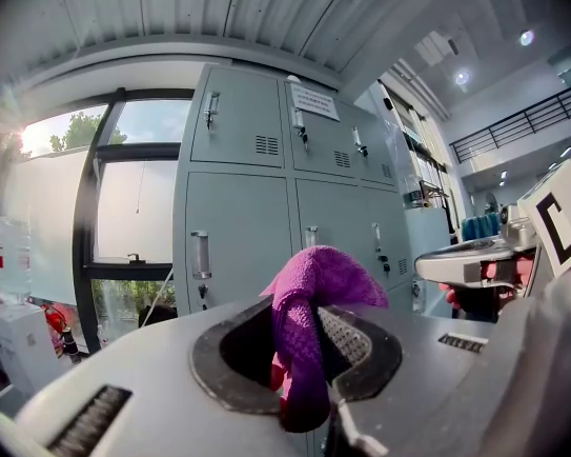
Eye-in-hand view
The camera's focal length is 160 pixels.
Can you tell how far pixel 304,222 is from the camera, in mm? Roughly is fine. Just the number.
440
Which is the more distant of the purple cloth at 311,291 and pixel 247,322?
purple cloth at 311,291
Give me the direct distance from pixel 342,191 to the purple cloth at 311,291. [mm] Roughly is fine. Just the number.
484
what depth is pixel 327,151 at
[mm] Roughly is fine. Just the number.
514
